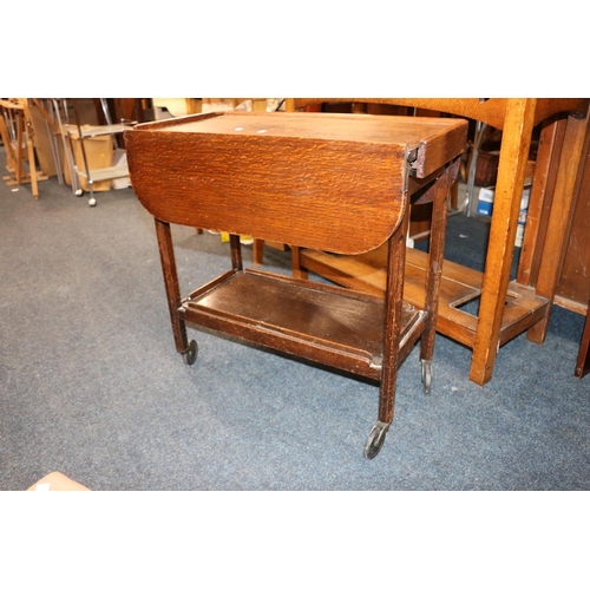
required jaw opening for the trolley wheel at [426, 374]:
0.02m.
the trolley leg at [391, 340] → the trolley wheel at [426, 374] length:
0.34m.
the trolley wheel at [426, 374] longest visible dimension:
0.08m.
